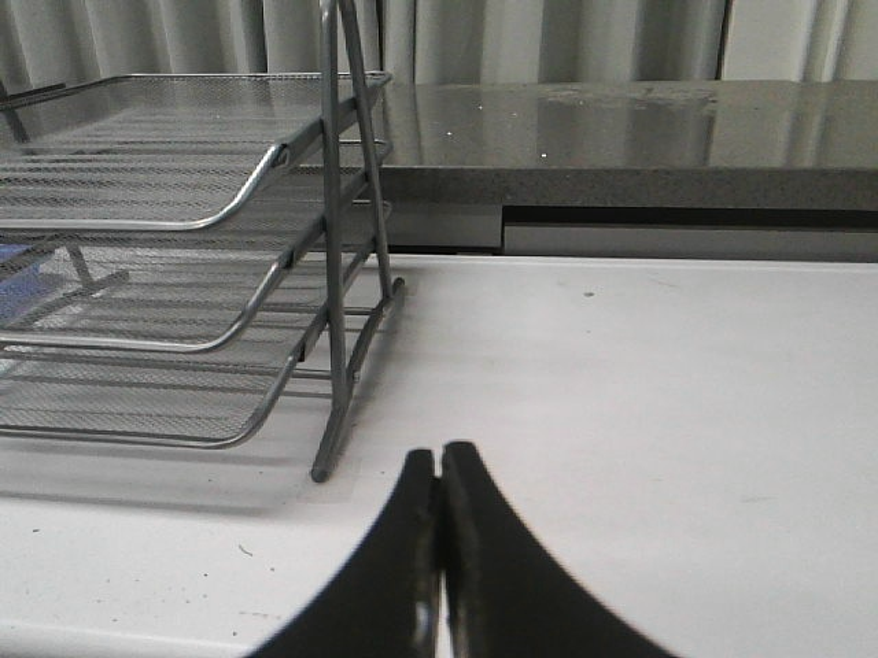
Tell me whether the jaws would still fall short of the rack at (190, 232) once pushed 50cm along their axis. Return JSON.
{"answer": false}
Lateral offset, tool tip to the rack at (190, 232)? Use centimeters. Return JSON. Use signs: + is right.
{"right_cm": -12.1}
